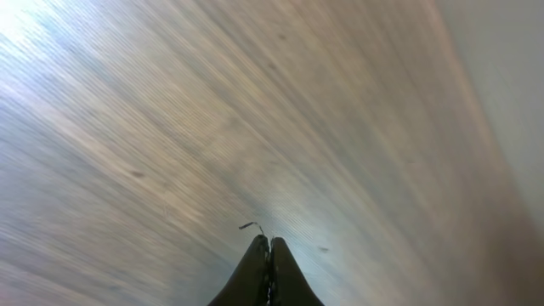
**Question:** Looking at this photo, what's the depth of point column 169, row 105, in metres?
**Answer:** 0.22

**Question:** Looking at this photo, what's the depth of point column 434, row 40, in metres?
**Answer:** 0.35

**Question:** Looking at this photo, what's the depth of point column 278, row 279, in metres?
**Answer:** 0.07

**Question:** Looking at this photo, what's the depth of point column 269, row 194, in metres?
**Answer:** 0.27

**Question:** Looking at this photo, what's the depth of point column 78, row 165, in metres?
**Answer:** 0.20

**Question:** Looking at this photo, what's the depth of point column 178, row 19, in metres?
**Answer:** 0.21

